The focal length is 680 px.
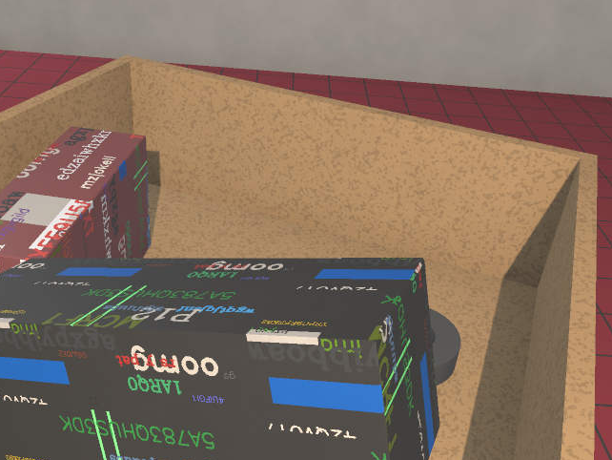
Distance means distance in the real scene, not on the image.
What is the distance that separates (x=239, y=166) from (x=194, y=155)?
0.04 metres

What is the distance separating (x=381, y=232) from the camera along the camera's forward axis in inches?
22.86

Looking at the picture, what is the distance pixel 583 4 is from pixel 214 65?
50.8 centimetres

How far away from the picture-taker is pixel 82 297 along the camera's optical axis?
0.27 metres

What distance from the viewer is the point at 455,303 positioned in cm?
52.7

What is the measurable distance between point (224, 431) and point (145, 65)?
0.43 m

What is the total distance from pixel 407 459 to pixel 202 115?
0.42 metres

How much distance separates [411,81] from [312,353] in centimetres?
81.8

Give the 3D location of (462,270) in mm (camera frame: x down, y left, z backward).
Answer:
(34, -130, -566)

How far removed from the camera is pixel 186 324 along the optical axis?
22.5cm

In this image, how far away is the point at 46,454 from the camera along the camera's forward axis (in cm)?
26.6

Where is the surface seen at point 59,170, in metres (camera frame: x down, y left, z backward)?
(-0.040, 0.163, -0.450)

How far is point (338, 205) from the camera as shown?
58.3 centimetres

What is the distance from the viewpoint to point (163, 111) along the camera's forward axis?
1.974 ft

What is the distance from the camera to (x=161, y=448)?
24.1 centimetres

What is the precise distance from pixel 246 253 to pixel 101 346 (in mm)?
326

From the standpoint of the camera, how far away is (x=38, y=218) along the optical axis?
15.67 inches

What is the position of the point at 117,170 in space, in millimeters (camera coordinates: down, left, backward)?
(-40, 127, -458)
